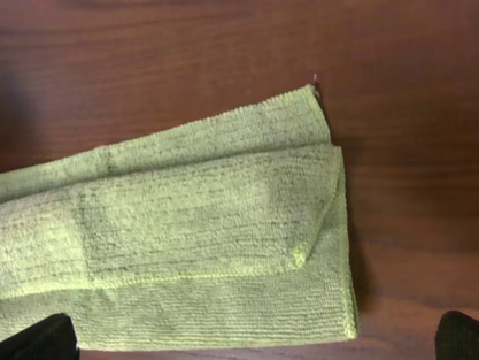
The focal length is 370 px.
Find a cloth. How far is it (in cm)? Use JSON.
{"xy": [168, 235], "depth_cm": 20.4}
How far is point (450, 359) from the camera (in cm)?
8.9
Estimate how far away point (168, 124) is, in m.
0.236
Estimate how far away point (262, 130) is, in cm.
20.6
